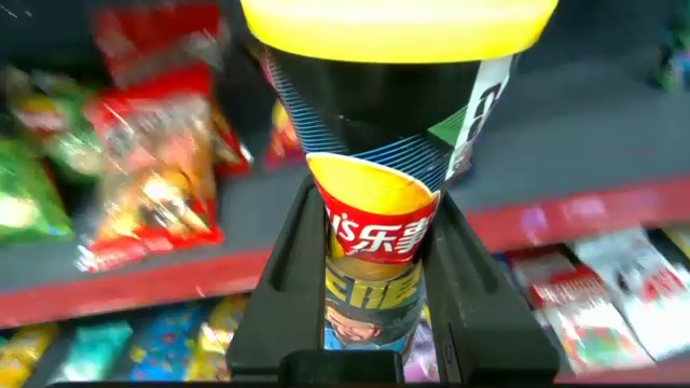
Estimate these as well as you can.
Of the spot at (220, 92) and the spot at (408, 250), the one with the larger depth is the spot at (220, 92).
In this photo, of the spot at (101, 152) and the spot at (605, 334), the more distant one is the spot at (605, 334).
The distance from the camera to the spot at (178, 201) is 40.7 centimetres.
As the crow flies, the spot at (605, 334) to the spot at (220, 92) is 77.9 centimetres.
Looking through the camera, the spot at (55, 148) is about 55.0 centimetres away.
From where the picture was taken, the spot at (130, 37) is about 52.8 centimetres away.
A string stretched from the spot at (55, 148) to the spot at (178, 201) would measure 31.1 centimetres.
